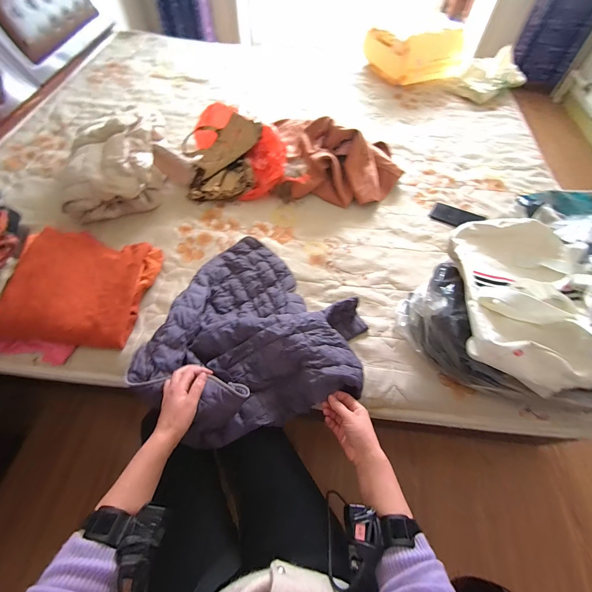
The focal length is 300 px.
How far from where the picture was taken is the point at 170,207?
0.993 metres

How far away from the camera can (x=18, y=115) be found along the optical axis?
1258mm

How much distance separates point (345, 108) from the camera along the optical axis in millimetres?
1401

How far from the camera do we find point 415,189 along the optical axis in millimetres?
1073

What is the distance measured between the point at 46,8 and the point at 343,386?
2111mm

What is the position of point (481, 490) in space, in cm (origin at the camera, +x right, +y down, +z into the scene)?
(59.7, 62.7, 98.3)

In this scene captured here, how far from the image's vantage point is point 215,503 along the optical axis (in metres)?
0.590

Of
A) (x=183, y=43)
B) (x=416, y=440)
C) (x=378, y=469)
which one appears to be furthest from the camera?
(x=183, y=43)

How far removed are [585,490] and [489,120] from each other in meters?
1.410

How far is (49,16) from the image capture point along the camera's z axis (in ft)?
4.633

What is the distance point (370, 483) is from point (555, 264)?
53.9 centimetres

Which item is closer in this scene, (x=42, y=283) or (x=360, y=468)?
(x=360, y=468)

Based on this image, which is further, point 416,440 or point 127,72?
point 127,72

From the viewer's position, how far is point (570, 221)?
27.15 inches

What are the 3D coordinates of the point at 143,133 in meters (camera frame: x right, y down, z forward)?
(-0.464, -0.496, 0.929)

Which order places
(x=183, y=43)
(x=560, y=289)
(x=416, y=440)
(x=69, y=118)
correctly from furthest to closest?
(x=183, y=43) → (x=69, y=118) → (x=416, y=440) → (x=560, y=289)

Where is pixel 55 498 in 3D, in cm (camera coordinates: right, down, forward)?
(-72.6, 60.9, 91.8)

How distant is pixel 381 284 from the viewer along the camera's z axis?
0.846m

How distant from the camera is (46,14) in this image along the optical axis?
1.403m

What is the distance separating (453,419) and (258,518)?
0.439 m

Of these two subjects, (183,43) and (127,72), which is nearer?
(127,72)

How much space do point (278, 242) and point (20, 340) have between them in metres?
0.668

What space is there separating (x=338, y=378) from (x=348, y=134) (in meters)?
0.817
